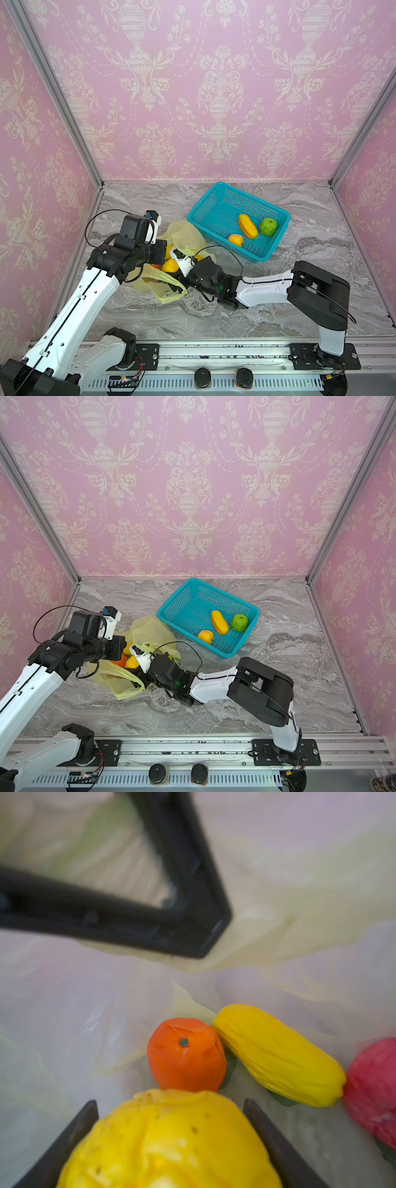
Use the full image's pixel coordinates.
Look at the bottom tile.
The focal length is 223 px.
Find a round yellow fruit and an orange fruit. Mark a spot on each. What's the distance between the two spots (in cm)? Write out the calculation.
Round yellow fruit: pixel (168, 1144), depth ≈ 6.0 cm
Orange fruit: pixel (185, 1055), depth ≈ 19.1 cm
Difference in the image plane ≈ 2.2 cm
Depth difference = 19.1 - 6.0 = 13.1 cm
Total distance = √(difference in the image plane² + depth difference²) = √(2.2² + 13.1²) = 13.3 cm
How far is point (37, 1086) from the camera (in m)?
0.27
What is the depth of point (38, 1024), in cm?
34.9
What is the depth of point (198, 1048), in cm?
19.4
